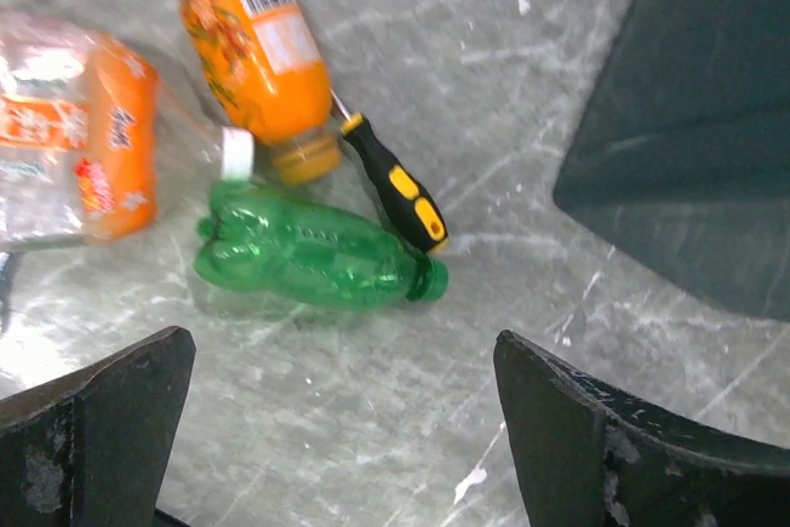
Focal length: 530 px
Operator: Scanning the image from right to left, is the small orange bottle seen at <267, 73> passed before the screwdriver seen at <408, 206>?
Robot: No.
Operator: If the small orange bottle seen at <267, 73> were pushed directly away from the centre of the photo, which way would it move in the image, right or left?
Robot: Left.
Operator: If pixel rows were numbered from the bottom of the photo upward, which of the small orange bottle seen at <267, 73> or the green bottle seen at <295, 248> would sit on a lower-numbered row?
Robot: The green bottle.
